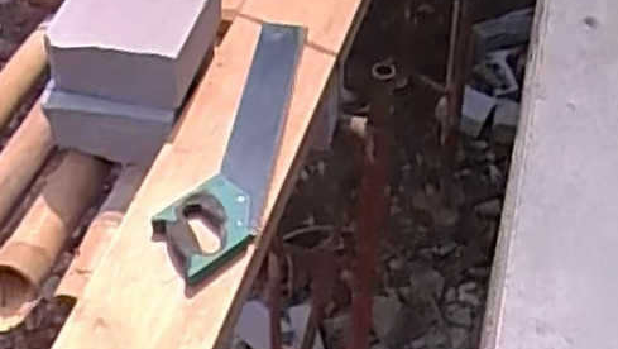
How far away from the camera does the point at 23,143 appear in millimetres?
1396

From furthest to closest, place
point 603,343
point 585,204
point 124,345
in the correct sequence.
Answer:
point 124,345 > point 585,204 > point 603,343

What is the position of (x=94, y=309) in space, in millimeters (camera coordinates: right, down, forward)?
(-249, 156, 1130)

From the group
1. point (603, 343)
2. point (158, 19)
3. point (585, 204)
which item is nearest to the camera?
point (603, 343)

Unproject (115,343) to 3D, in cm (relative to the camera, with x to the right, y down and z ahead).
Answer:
(-21.6, 18.9, 109.1)

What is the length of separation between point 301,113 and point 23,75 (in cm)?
41.6

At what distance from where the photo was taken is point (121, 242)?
1.19m

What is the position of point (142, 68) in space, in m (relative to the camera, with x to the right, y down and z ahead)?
(-0.220, -0.139, 1.287)

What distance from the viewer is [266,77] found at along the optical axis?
55.78 inches

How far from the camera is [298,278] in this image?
2972 millimetres

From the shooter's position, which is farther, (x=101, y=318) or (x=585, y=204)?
(x=101, y=318)

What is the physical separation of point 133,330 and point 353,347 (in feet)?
6.00

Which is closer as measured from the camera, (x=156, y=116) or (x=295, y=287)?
(x=156, y=116)

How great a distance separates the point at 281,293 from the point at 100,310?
1863 millimetres

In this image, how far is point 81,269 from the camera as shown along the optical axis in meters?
1.27

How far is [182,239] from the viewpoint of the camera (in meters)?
1.18

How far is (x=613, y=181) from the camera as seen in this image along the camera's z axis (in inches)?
22.16

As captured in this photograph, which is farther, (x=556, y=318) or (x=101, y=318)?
(x=101, y=318)

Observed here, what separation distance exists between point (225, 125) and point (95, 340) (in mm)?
352

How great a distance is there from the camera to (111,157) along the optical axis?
1.35 metres

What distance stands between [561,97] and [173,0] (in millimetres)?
804

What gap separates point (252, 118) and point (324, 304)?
65.23 inches

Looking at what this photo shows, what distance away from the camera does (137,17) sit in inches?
51.11
